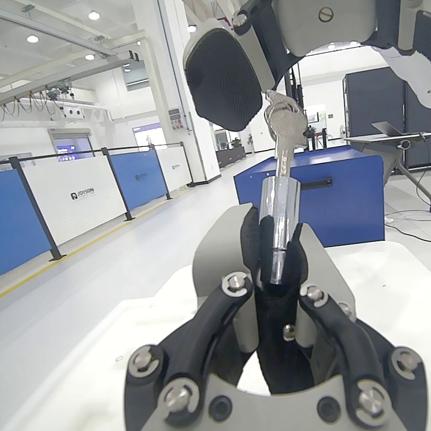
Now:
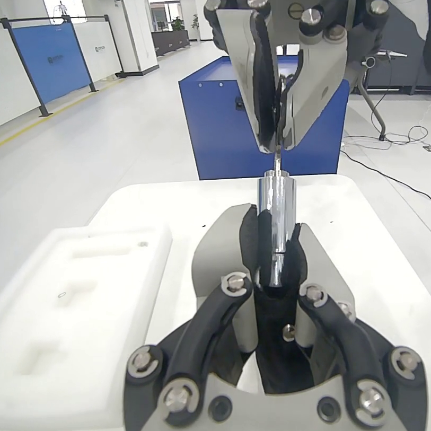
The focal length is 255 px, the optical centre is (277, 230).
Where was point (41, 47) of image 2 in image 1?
[130, 168]
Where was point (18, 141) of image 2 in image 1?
[105, 241]
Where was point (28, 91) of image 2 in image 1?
[118, 201]
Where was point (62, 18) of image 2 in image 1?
[148, 146]
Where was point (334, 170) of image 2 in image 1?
[381, 238]
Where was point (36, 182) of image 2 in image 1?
[115, 273]
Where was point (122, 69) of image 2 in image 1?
[192, 180]
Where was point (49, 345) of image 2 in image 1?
[100, 405]
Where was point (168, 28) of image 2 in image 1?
[229, 147]
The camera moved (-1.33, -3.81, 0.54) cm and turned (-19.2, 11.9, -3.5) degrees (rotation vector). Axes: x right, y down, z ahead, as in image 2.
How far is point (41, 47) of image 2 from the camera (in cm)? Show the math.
Same point in image 1: (130, 168)
Lens distortion: too large to triangulate
Depth ≈ 313.1 cm
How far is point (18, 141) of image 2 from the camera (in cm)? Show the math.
Same point in image 1: (105, 241)
Lens distortion: too large to triangulate
Depth ≈ 250.9 cm
